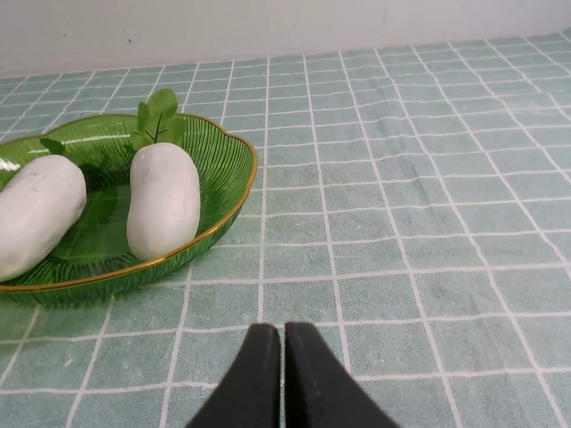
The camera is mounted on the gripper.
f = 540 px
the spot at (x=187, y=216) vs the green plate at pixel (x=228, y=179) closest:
the spot at (x=187, y=216)
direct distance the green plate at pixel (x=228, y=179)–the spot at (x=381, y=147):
156 millimeters
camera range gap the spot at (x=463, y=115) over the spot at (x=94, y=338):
232 millimeters
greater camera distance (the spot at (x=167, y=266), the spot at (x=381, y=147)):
the spot at (x=381, y=147)
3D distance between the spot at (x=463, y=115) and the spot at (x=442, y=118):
22 millimeters
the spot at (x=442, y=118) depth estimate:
550 millimeters
